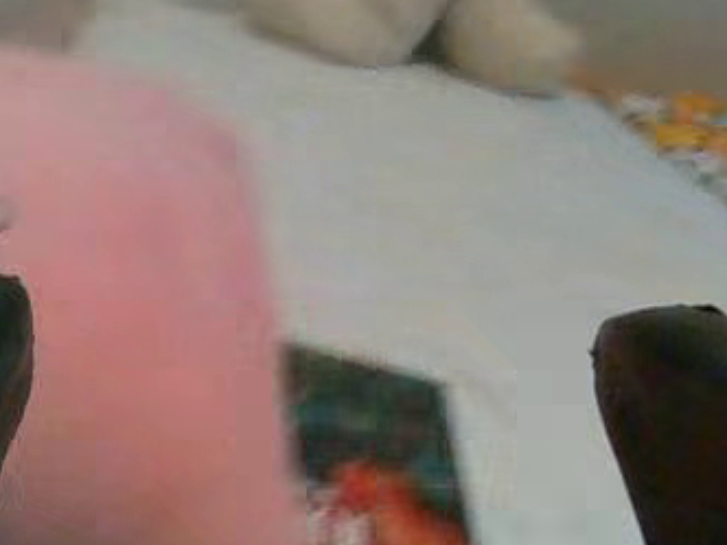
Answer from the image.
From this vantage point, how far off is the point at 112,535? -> Along the camera's viewing axis, the point at 112,535 is 26.9 centimetres out.
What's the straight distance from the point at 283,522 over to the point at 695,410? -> Measured point to point, the point at 283,522 and the point at 695,410 are 23.5 centimetres apart.
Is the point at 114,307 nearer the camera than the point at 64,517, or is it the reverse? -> The point at 114,307 and the point at 64,517 differ in depth, and the closer of them is the point at 64,517.
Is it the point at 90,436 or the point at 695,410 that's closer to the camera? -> Of the point at 90,436 and the point at 695,410, the lower depth value goes to the point at 695,410.
